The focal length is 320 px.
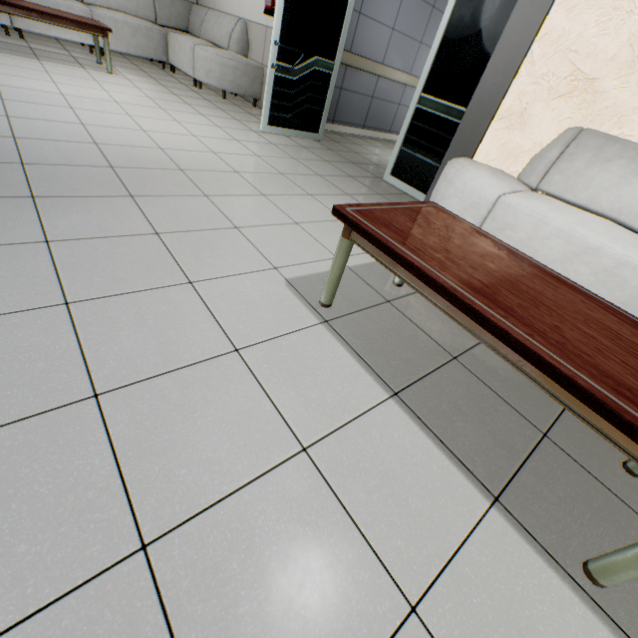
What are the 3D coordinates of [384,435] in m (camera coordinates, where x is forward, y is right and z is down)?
(1.21, 0.25, 0.44)

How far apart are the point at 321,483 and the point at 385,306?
1126 millimetres

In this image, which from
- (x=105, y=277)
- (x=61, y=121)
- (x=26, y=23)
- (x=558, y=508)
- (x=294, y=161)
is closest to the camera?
(x=558, y=508)

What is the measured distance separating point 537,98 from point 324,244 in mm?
2317

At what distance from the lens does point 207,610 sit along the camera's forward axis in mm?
734

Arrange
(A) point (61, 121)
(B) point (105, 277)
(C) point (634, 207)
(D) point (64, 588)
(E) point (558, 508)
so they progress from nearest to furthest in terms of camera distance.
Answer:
(D) point (64, 588)
(E) point (558, 508)
(B) point (105, 277)
(C) point (634, 207)
(A) point (61, 121)

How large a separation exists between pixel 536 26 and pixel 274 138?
2.94m

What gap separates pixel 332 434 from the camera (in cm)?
116

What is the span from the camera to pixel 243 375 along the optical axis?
1255 mm

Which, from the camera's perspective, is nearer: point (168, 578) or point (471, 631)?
point (168, 578)

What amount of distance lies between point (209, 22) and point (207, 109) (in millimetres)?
2806

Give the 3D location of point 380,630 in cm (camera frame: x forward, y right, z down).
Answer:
(79, 15, 77)

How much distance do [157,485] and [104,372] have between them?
46 centimetres

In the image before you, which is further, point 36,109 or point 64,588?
point 36,109

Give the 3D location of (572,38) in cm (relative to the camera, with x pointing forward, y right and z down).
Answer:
(248, 197, -218)

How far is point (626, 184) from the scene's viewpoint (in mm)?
2256

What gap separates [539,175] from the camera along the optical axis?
260 cm

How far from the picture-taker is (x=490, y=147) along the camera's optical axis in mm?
3082

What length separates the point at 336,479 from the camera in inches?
40.8

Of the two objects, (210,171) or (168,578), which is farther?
(210,171)

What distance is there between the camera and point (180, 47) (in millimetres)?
5578

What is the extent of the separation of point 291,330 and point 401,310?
0.73 metres

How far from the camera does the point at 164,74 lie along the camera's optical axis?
5867 mm
